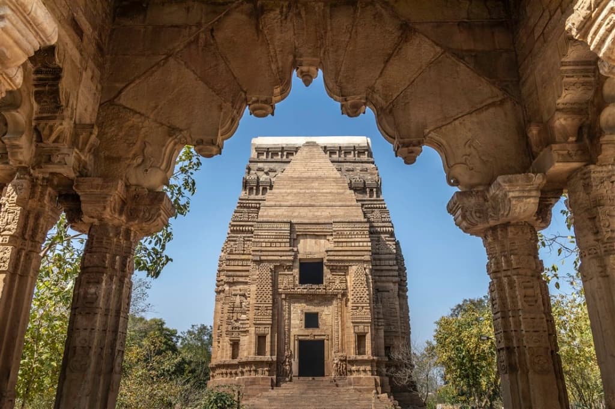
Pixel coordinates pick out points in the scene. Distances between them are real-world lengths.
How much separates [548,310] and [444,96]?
2143mm

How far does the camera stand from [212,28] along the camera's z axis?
478cm

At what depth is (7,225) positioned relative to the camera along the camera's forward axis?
3846 millimetres

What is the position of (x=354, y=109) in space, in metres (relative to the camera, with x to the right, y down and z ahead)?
(0.46, -0.93, 4.76)

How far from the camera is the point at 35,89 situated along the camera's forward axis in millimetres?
3969

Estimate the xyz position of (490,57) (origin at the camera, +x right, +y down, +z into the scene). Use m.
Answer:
(1.77, -1.42, 4.73)

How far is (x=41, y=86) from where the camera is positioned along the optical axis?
398 cm

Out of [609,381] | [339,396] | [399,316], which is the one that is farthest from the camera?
[399,316]

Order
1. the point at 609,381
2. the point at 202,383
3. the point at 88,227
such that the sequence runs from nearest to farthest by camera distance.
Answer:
1. the point at 609,381
2. the point at 88,227
3. the point at 202,383

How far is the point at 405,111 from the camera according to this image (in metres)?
4.71

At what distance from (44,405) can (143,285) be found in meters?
3.32

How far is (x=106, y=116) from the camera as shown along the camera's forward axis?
4.62m

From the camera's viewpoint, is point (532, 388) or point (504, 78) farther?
point (504, 78)

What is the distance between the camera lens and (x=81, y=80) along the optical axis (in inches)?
169

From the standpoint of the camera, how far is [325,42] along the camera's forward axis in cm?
477

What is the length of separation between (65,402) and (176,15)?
3642 millimetres

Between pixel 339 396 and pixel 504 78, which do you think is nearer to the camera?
pixel 504 78

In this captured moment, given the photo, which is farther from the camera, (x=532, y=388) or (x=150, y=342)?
(x=150, y=342)

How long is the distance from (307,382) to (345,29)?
16703 millimetres

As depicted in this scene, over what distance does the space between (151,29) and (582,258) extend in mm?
4399

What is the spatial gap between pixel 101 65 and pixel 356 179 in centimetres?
2190

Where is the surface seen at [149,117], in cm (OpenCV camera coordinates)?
(-151, -83, 464)

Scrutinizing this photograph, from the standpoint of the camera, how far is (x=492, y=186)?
4293mm
